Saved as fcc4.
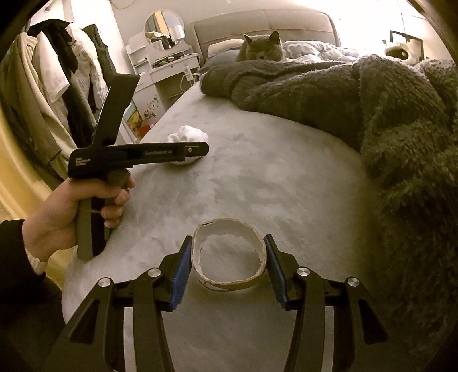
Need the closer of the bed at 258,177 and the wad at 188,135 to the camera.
the bed

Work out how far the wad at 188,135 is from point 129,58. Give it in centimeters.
That's roughly 199.9 cm.

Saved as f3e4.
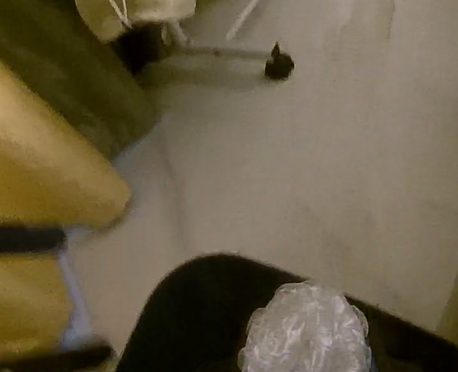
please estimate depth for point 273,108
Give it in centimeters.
Estimated at 62.2 cm.

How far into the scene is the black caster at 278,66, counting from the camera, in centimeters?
62.3 cm from the camera.

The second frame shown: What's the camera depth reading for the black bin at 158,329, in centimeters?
Around 22.0 cm.

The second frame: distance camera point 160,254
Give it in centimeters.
Its depth is about 58.6 cm.

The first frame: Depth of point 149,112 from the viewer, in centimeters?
Roughly 155.8 cm.

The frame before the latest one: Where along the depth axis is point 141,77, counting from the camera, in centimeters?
It's 128.1 cm away.

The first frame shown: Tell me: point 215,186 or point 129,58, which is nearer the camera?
Point 215,186.

